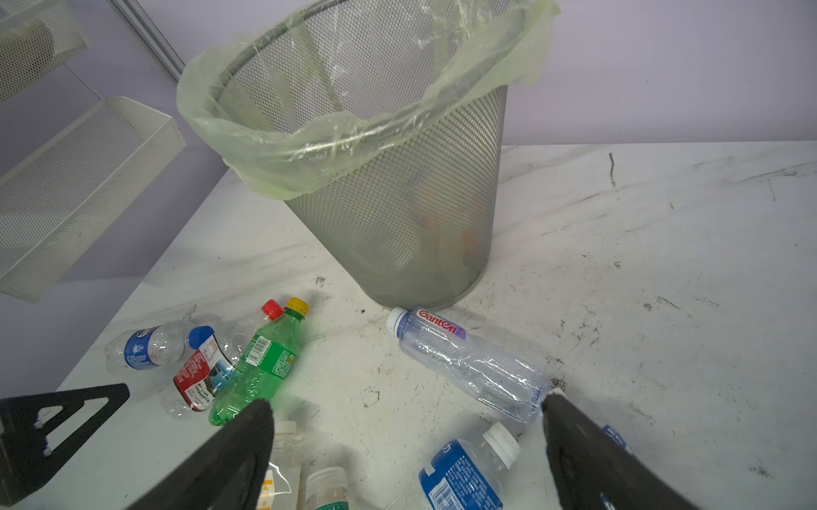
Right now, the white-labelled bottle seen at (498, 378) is 226mm from the gripper tips.
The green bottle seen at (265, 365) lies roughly 320mm from the fingertips.
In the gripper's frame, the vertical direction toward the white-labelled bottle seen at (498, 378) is down.
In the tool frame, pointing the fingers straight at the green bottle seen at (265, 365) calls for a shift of 167mm to the left and 193mm down.
